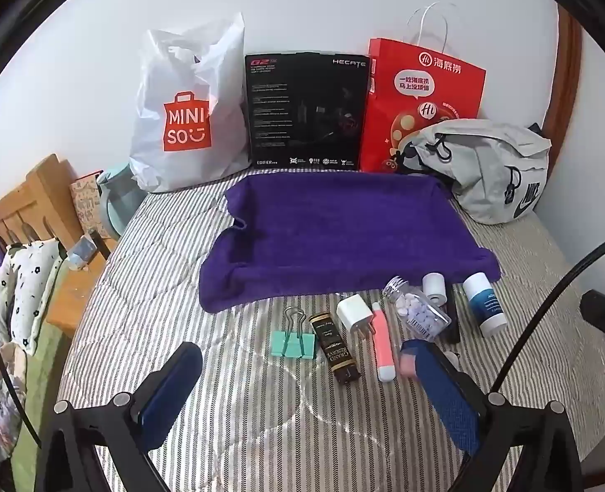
viewer distance to the pink-and-white pen at [383, 348] = 226 millimetres
the purple towel tray at [347, 232] observed depth = 354 millimetres
camera-to-white charger plug at [355, 313] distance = 242 millimetres
measured distance the purple towel tray at [347, 232] to the black-and-gold bar at [338, 348] = 173 millimetres
nearer of the black headset box at [305, 112] and the surface at [319, 252] = the surface at [319, 252]
direct distance the white Miniso bag at [181, 120]–the surface at [417, 79] = 396 millimetres
distant one of the black-and-gold bar at [338, 348], the surface at [196, 255] = the surface at [196, 255]
viewer distance to the surface at [137, 147] = 386 millimetres
